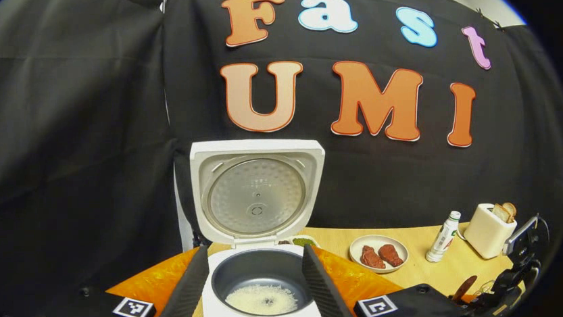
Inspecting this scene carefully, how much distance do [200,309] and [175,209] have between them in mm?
748

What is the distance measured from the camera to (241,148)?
34.8 cm

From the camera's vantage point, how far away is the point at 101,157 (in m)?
0.544

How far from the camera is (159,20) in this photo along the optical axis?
0.768 m

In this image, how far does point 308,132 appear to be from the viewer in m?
0.838

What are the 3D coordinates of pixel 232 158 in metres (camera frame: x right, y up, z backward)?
(-0.082, 0.000, -0.353)

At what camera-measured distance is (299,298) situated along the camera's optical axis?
380 millimetres

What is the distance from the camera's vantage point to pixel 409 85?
703mm

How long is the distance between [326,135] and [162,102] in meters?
0.768

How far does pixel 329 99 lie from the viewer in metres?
0.789

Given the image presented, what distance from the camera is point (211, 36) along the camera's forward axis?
815mm

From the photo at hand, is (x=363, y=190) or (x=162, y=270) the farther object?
(x=363, y=190)

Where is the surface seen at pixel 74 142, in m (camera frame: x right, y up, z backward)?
(-0.616, 0.061, -0.426)

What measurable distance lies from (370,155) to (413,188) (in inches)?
10.45

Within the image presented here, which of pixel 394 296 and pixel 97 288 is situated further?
pixel 97 288

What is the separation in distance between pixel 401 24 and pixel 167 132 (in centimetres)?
123.0

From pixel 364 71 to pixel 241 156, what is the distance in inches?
25.97

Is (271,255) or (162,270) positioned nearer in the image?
(162,270)

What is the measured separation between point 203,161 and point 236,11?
2.929 ft

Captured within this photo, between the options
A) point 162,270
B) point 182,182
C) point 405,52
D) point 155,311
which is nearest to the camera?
point 155,311

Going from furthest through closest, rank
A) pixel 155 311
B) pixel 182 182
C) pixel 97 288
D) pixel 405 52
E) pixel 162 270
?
1. pixel 182 182
2. pixel 405 52
3. pixel 97 288
4. pixel 162 270
5. pixel 155 311

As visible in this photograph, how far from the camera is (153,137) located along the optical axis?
2.745 feet

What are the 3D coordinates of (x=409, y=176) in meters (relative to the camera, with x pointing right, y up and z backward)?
(0.537, -0.079, -0.789)
